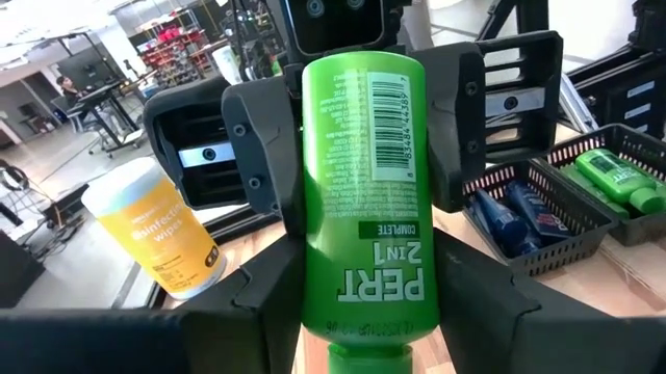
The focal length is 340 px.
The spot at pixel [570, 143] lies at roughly 434 millimeters from the camera.
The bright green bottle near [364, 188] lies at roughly 85 millimeters from the camera.
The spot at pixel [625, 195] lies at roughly 349 millimeters from the camera.
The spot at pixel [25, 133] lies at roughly 4441 millimeters from the camera.
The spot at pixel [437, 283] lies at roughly 90 millimeters from the camera.
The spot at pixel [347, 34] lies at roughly 163 millimeters from the camera.
